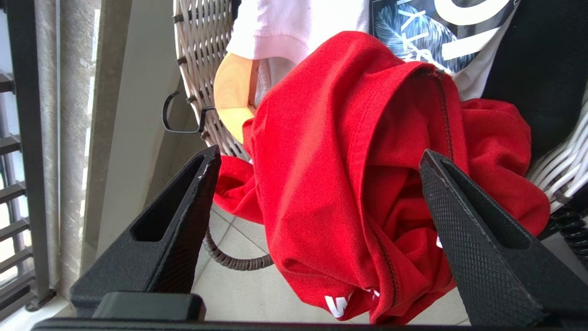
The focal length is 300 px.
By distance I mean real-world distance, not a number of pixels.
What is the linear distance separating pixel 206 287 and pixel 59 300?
46.5 cm

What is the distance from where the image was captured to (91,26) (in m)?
0.404

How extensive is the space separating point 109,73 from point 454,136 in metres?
0.486

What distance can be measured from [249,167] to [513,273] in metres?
0.268

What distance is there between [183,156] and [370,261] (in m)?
0.768

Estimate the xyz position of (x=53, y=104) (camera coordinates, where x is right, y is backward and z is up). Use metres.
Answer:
(-0.408, -0.510, 0.110)

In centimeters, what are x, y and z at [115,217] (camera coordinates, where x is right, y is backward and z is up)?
(-47.4, -80.0, -13.3)

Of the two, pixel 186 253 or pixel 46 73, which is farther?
pixel 46 73

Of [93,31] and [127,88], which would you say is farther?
[127,88]

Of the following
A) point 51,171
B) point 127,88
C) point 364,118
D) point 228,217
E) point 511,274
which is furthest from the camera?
point 228,217

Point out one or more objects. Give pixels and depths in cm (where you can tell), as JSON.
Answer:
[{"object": "black printed shirt", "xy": [528, 55], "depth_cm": 19.1}, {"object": "light wooden hanger", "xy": [234, 94]}, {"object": "laundry basket", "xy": [202, 60], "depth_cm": 30.9}]

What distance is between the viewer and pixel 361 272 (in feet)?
0.602

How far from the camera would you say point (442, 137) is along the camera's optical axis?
0.634 ft

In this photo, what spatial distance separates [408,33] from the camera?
203 millimetres

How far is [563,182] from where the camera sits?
0.660 ft

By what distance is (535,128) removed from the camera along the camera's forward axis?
20.8cm

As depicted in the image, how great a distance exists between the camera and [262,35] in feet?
0.785

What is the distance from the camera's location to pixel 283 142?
209 mm
